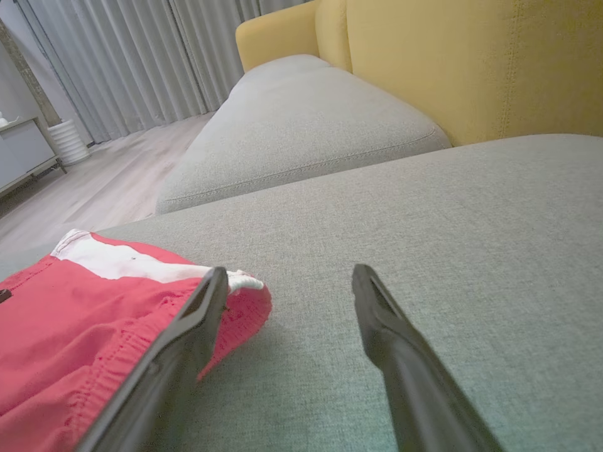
Of the surface at (15, 66) and the surface at (286, 376), the more remote from the camera is the surface at (15, 66).
The camera is separated from the surface at (517, 267) by 18 centimeters.
As far as I can tell, the surface at (451, 240) is 22 centimeters from the camera.
Depth-wise, of the surface at (236, 253) and the surface at (278, 143), the nearer is the surface at (236, 253).
The vector from the surface at (236, 253) to the surface at (15, 66) has a length of 357 centimeters.
The actual distance between the surface at (286, 376) and the surface at (451, 240) is close to 14 centimeters.
